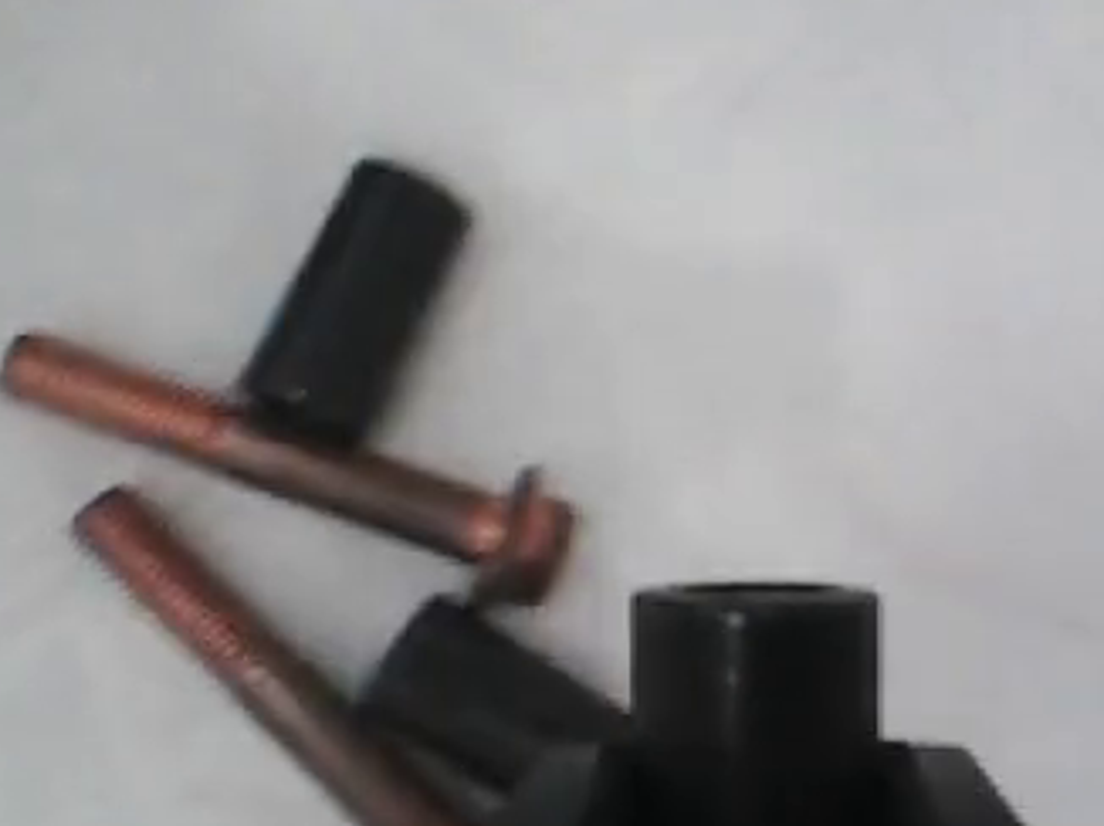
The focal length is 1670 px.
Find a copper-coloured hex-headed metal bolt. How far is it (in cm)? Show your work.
Location: (509, 533)
Endpoints: (17, 398), (565, 552)
Apparent span = sqrt((565 - 17)^2 + (552 - 398)^2) = 569 px
Real span: about 8.4 cm
Depth = focal length * real span / apparent span = 1670 * 8.4 / 569 = 24.7 cm
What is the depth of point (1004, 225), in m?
0.32
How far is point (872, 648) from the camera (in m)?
0.11
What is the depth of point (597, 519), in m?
0.28
